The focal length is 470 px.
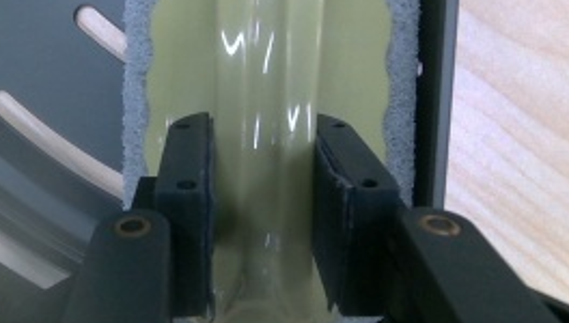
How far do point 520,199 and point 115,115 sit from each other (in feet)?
0.45

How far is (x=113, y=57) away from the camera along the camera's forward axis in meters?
0.14

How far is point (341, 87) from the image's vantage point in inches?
4.52

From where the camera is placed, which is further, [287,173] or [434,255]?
[287,173]

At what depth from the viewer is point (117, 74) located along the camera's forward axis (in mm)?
145

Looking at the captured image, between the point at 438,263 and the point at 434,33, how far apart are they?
0.254 ft

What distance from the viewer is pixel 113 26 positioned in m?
0.14

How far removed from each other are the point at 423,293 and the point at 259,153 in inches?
1.52

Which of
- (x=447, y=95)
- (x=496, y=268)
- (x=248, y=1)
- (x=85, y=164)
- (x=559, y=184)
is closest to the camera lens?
(x=496, y=268)

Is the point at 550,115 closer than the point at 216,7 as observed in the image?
No

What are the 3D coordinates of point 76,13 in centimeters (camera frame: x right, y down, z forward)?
(-6.7, -4.8, 14.0)

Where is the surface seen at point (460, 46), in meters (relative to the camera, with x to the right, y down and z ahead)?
(0.056, -0.038, 0.158)

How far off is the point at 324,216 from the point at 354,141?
0.02 m

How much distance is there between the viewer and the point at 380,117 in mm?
123

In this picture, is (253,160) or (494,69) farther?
(494,69)

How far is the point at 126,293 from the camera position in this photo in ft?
0.19

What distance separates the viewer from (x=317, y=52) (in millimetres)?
93

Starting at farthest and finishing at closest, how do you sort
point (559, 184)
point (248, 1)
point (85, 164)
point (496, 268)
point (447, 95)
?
point (559, 184) > point (85, 164) > point (447, 95) > point (248, 1) > point (496, 268)

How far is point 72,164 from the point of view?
14.9 cm

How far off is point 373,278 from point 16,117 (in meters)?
0.12

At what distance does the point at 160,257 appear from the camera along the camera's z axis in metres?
0.06

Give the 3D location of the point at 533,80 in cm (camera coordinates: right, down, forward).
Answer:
(8.0, -2.7, 16.3)
